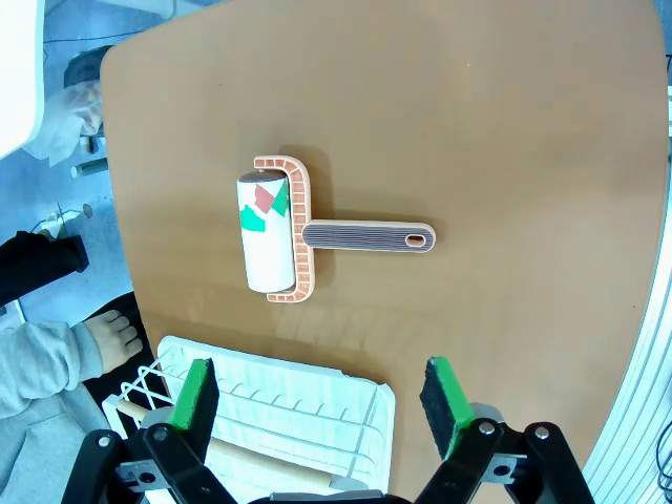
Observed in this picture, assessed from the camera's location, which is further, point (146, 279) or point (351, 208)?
point (146, 279)

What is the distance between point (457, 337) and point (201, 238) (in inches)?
11.16

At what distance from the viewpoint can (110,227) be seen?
1.413 m

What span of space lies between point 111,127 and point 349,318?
0.357 metres

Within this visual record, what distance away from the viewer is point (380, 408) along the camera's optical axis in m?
0.384

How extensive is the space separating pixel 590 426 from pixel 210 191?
0.476 m

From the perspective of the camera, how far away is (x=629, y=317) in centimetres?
26.9

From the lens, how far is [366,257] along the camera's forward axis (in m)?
0.340

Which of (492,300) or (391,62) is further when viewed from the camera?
(492,300)

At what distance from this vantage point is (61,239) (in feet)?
4.755

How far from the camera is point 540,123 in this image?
250 millimetres

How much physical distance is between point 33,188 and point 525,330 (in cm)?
225.0

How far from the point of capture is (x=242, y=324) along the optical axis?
42.1cm

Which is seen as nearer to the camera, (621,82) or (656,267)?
(621,82)

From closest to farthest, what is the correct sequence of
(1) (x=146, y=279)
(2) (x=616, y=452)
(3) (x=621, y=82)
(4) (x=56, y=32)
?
(3) (x=621, y=82), (2) (x=616, y=452), (1) (x=146, y=279), (4) (x=56, y=32)

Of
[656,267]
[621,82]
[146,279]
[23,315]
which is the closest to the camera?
[621,82]

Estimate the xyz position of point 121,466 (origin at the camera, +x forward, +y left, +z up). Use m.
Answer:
(0.079, 0.057, -0.055)

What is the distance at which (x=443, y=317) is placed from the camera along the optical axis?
13.21 inches

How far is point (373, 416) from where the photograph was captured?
392mm

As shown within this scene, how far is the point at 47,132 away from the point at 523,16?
38.57 inches

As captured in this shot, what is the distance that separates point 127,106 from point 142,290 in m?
0.236

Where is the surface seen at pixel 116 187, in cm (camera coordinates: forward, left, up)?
(41.4, 27.4, 8.9)

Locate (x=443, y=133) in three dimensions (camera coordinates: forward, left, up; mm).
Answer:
(280, -84, 98)
